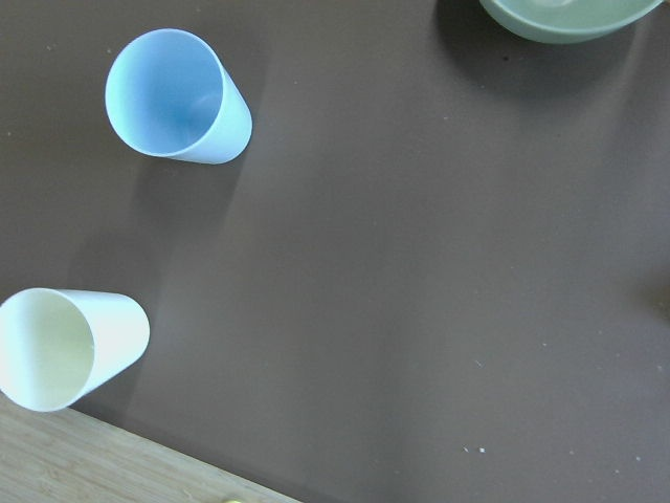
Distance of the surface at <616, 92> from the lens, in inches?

13.0 in

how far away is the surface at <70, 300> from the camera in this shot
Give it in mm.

296 mm

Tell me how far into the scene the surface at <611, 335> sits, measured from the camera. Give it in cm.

32.8 cm

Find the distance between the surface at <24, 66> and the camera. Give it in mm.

395 mm

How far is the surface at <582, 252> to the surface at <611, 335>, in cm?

6.0 cm

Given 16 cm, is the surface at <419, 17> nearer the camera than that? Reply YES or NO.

NO

